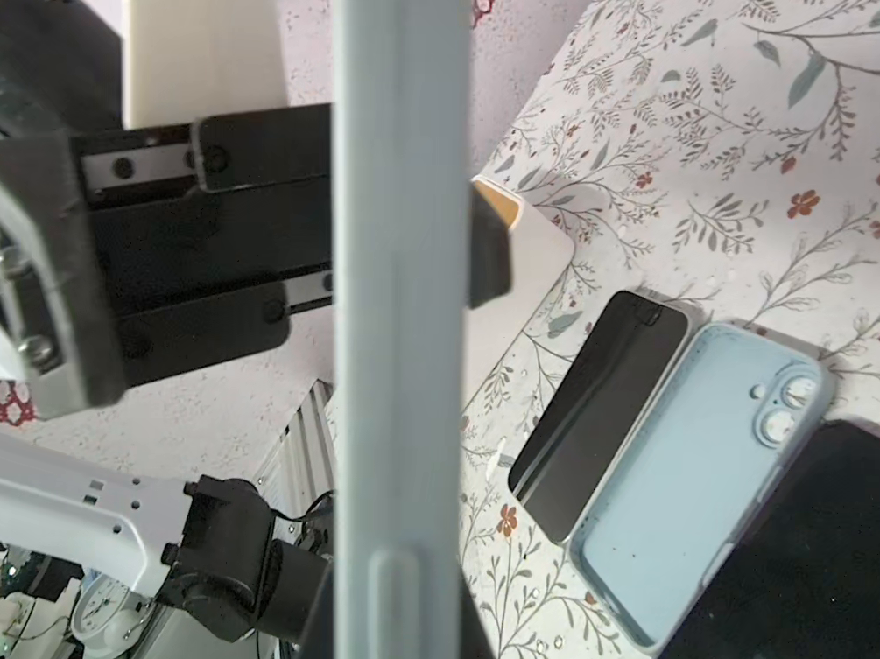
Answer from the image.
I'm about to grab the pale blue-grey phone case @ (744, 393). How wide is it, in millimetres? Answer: 71
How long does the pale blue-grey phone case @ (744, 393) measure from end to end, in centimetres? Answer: 15.1
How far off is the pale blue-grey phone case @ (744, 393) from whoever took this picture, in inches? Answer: 11.7
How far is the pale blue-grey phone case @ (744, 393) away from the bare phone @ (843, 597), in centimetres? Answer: 9.4
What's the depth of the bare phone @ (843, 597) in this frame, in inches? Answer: 8.8
